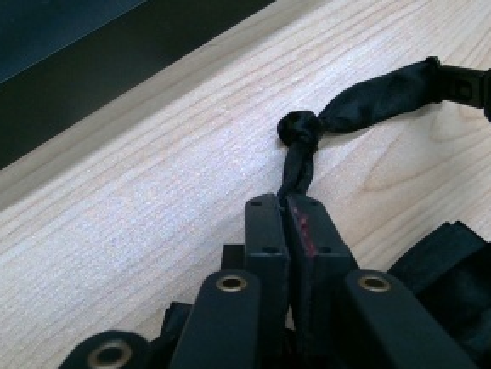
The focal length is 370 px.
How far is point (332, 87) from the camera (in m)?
0.13
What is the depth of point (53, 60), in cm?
10.5
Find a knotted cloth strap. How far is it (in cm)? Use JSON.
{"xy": [471, 298], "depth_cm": 8.4}
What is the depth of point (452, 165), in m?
0.12
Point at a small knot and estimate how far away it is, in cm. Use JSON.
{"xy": [301, 128], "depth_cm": 11.7}
